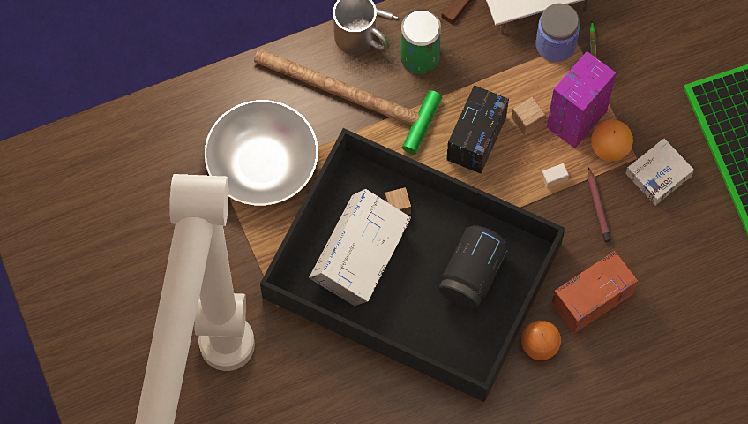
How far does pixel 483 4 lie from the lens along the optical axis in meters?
3.686

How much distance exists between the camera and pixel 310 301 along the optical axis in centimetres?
349.4

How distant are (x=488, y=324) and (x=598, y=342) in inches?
7.11

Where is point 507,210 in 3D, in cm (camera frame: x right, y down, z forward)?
(21.7, -0.2, 349.0)

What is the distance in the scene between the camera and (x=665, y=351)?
3.467m

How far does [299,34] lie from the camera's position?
3668 mm

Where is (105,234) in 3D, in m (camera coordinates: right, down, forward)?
(-0.444, 0.037, 3.541)

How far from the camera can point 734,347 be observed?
136.56 inches

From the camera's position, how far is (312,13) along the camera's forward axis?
14.970 ft

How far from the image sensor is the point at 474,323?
11.416 feet

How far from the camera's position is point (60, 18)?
4.561m

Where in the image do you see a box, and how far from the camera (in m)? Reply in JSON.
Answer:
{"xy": [477, 129], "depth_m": 3.517}

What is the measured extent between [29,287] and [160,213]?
0.811 ft

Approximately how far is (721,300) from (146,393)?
3.456 ft

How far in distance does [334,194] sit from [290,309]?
0.703 feet

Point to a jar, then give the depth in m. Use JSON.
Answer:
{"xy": [473, 267], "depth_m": 3.433}
